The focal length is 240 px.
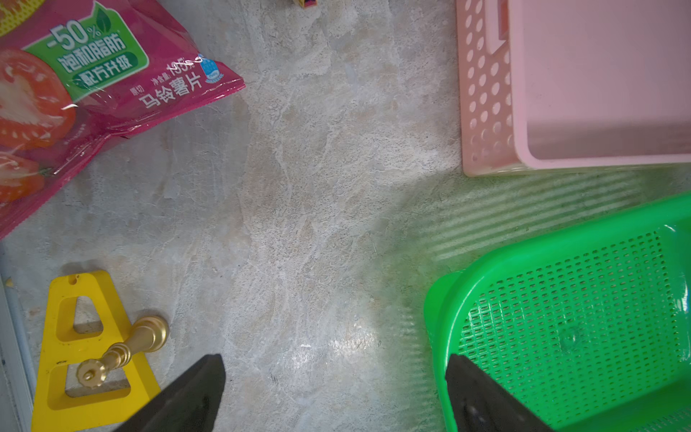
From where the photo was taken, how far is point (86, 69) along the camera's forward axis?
15.6cm

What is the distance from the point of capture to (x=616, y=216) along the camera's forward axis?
0.533ft

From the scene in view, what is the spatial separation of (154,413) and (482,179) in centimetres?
28.9

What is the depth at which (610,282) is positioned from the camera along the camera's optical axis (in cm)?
26.0

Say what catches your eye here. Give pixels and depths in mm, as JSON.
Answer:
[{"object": "brass knob", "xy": [123, 350], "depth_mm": 181}]

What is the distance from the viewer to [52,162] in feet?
0.580

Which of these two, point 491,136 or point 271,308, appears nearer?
point 491,136

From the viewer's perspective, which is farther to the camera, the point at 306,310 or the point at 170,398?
the point at 306,310

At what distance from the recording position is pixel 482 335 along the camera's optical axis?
24.4 cm

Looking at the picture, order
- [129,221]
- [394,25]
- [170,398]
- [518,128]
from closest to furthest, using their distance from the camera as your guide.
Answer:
1. [170,398]
2. [518,128]
3. [129,221]
4. [394,25]

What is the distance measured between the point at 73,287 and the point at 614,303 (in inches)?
20.72

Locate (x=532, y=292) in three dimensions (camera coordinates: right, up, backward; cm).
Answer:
(20.1, -6.6, -24.9)

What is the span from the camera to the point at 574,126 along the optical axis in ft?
0.847

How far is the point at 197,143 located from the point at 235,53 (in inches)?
3.47

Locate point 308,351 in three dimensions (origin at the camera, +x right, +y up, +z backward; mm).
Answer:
(-28, -117, -237)

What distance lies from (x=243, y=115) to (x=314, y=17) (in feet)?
0.372

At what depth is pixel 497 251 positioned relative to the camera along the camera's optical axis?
0.155 metres

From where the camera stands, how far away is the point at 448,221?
24.9cm
